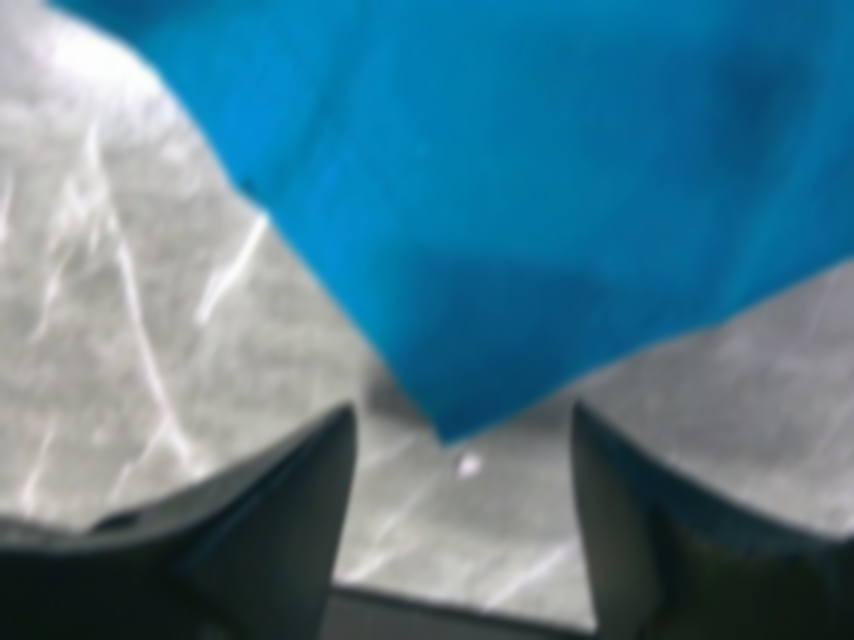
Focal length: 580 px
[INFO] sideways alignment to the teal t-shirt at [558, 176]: right by 21 mm
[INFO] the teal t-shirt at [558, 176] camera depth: 116 mm
